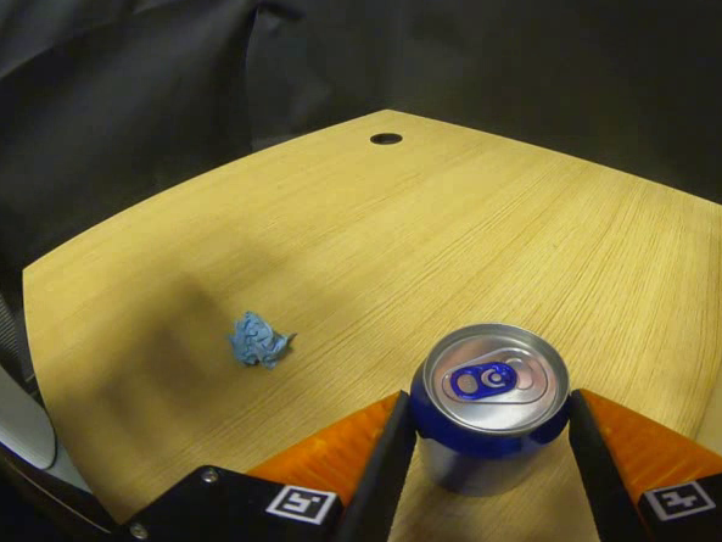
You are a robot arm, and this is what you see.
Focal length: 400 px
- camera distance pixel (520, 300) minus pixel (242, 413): 1.8 in.
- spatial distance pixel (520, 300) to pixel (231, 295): 9.3 in.
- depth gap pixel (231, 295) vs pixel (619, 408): 8.6 in.
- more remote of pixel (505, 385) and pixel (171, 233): Pixel (171, 233).
